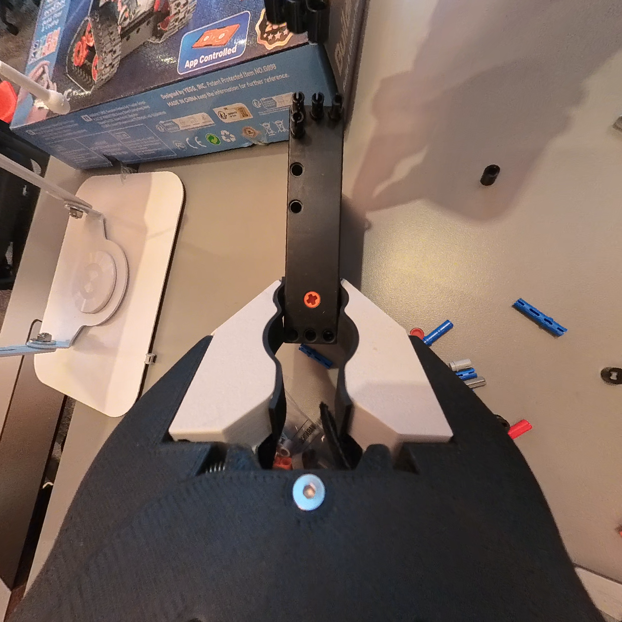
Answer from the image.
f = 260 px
[request] Out of the point at x=602, y=569 and the point at x=223, y=43, which one is the farther away? Answer in a sentence.
[reply] Comparing how far the point at x=602, y=569 and the point at x=223, y=43 are from the camera, the farther is the point at x=223, y=43.
[request] What's the camera depth reading for the point at x=551, y=241? Answer in a sentence.
[reply] The z-distance from the camera to the point at x=551, y=241 is 13.5 cm.
[request] How far away does the point at x=230, y=10 sit from the point where this was shot? Answer in a sentence.
[reply] The point at x=230, y=10 has a depth from the camera of 15.4 cm.
[request] Tell me how far into the scene the point at x=398, y=278 sits, measured from the camera. Answer in a sentence.
[reply] The point at x=398, y=278 sits 16.0 cm from the camera.
[request] I'd like the distance from the camera to the point at x=473, y=193. Answer in a sentence.
[reply] From the viewpoint of this photo, the point at x=473, y=193 is 15.1 cm away.
[request] Judging from the image, how far is the point at x=223, y=43 from the point at x=551, y=241? Answer in a sentence.
[reply] In the real scene, the point at x=223, y=43 and the point at x=551, y=241 are separated by 21.5 cm, point to point.
[request] Estimate the distance from the camera to the point at x=612, y=266. Answer in a sentence.
[reply] Measured from the camera, the point at x=612, y=266 is 12.5 cm away.
[request] What's the length of the vector from the point at x=230, y=10 to the point at x=612, y=266? Reply in plain English.
[reply] Straight-line distance, the point at x=230, y=10 to the point at x=612, y=266: 24.9 cm.
